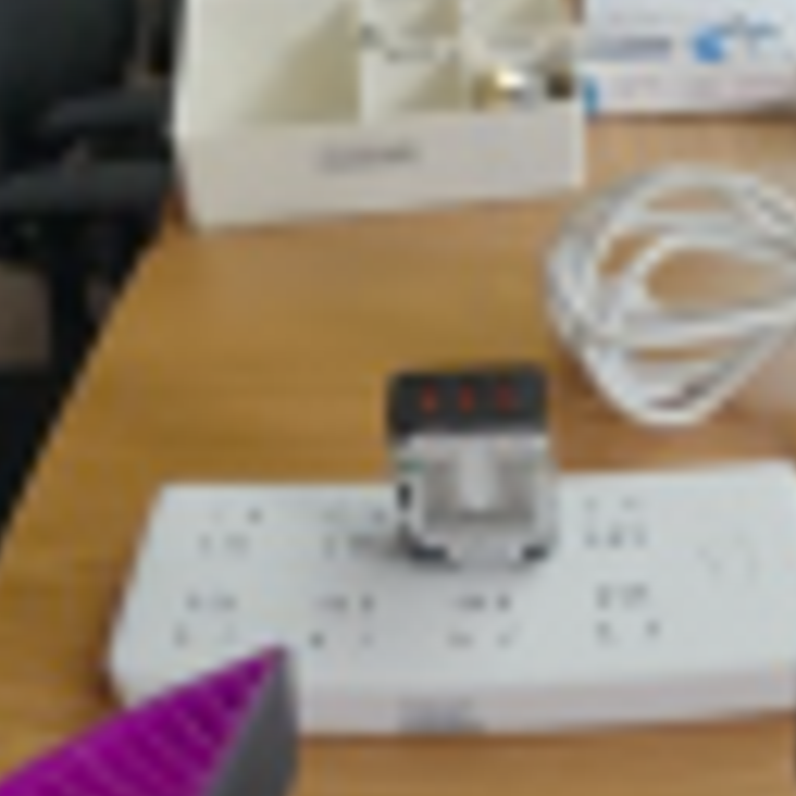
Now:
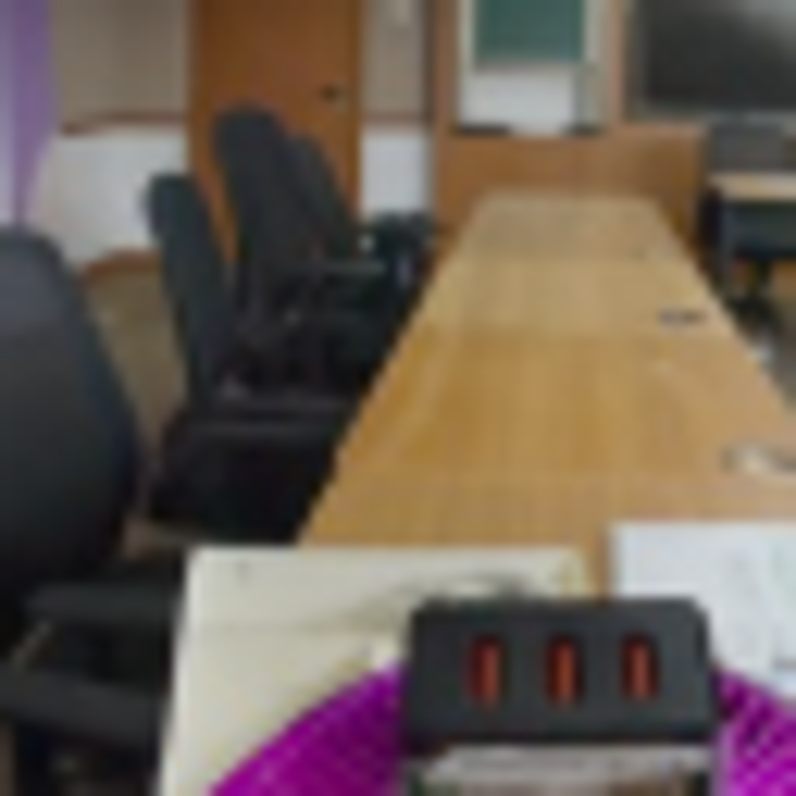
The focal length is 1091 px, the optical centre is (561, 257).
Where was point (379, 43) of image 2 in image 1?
out of view
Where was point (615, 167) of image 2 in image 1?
out of view
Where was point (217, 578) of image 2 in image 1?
out of view
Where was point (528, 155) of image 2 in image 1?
out of view
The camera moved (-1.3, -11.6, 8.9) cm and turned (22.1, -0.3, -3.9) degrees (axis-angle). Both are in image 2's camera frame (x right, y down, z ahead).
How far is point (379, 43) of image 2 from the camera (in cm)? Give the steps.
Match in image 1: out of view, so can't triangulate
Depth ≈ 549.7 cm
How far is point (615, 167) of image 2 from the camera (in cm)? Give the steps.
Match in image 1: out of view, so can't triangulate
Depth ≈ 554.6 cm
